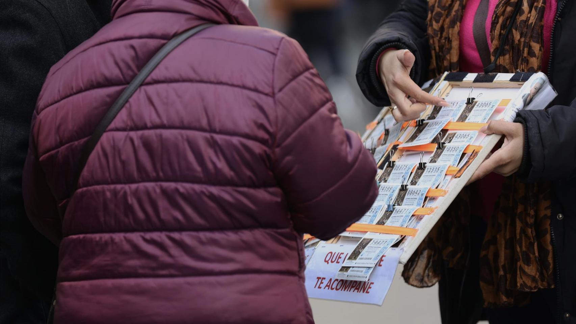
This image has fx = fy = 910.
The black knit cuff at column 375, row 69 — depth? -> 84.6 inches
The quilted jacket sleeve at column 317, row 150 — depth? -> 61.4 inches
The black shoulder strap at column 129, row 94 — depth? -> 61.0 inches
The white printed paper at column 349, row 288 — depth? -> 72.7 inches
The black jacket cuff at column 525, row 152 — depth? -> 74.4 inches
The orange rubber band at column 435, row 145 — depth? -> 77.9 inches
